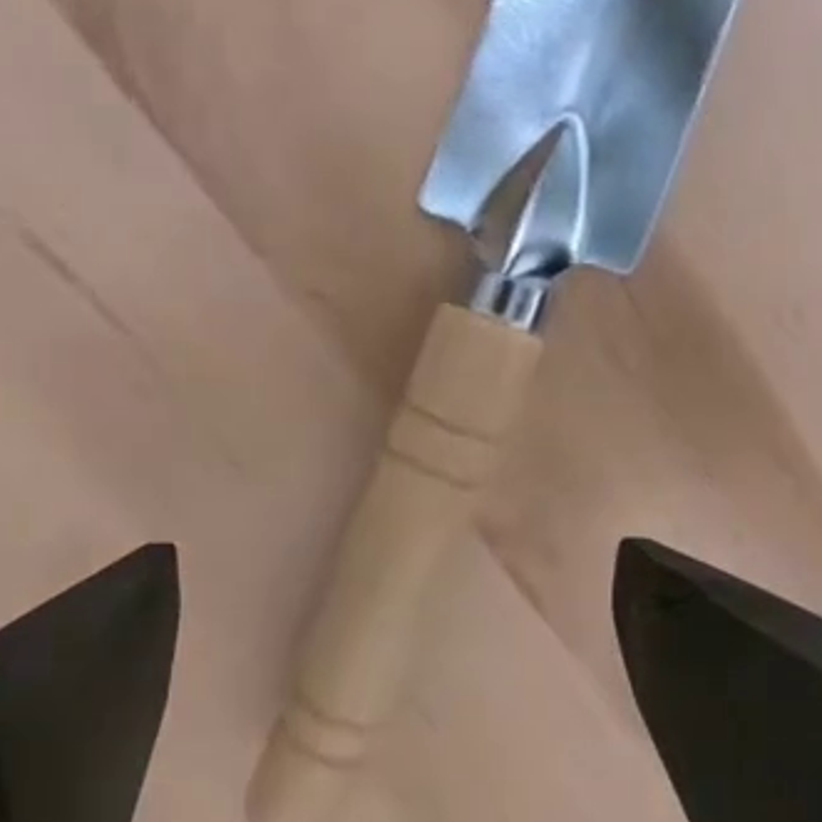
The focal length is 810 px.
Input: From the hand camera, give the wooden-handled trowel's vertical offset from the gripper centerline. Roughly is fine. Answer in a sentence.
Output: In the gripper frame, the vertical correction needed to align with the wooden-handled trowel is 6 cm up.
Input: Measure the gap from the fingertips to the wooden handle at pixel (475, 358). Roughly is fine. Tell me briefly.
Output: The wooden handle sits 3 cm from the gripper's fingertips.
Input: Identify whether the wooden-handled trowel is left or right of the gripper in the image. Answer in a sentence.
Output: With respect to the fingers, the wooden-handled trowel is located on the right.
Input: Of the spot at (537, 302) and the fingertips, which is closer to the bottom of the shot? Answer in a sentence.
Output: The fingertips are closer to the bottom edge than the spot at (537, 302).
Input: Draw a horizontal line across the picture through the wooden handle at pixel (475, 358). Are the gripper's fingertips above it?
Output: No.
